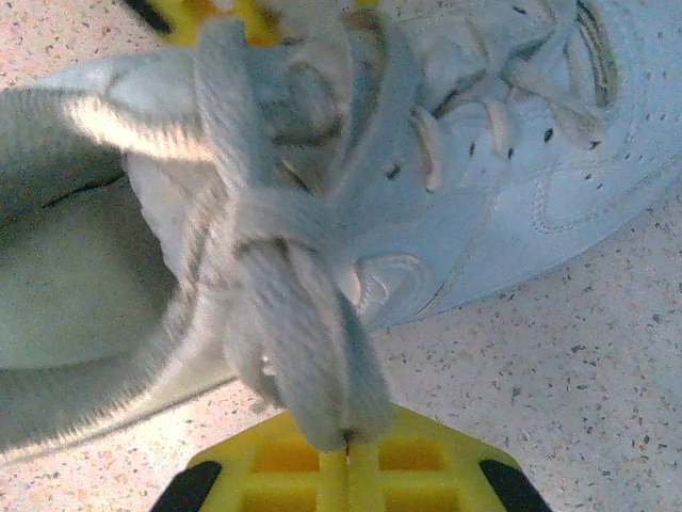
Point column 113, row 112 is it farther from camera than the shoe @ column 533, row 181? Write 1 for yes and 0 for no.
0
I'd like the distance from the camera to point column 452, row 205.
10.5 cm
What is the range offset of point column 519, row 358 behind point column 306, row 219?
11.2 cm
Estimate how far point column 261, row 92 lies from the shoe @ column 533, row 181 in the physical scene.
8.2 cm
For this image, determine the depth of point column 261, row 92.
6.5 cm
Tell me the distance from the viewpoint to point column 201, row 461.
6.4 cm
